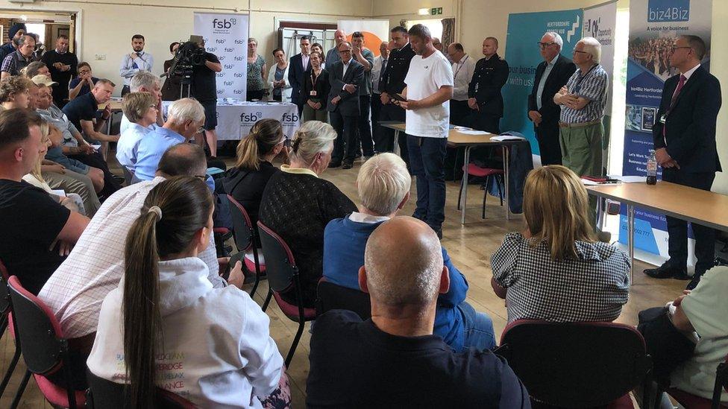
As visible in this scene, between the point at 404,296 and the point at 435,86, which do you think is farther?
the point at 435,86

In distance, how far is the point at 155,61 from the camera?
11.9 m

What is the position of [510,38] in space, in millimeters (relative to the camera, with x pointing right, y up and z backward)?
(1907, 2164, -8781)

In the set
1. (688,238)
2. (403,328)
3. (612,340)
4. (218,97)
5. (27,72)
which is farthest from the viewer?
(218,97)

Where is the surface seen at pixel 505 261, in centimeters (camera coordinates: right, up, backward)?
(49, -19, -232)

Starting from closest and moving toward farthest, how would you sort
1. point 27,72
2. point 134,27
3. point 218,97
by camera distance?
point 27,72 → point 218,97 → point 134,27

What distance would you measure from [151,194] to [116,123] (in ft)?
28.2

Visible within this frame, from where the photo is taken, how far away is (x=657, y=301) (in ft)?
13.9

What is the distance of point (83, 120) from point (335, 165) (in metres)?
3.61

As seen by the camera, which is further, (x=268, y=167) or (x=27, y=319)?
(x=268, y=167)

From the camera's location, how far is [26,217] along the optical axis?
241cm

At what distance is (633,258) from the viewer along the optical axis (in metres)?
5.13

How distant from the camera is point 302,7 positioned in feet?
41.8

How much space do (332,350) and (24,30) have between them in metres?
11.5

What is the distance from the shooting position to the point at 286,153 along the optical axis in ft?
13.4

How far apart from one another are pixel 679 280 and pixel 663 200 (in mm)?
1096

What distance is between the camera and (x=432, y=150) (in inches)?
215

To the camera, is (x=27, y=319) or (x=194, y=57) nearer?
(x=27, y=319)

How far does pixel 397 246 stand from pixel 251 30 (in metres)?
11.7

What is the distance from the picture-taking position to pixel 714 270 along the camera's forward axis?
79.6 inches

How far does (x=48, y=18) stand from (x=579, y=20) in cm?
864

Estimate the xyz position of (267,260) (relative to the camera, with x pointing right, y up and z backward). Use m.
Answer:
(-0.43, -0.25, -2.98)

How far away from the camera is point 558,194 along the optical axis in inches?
89.6
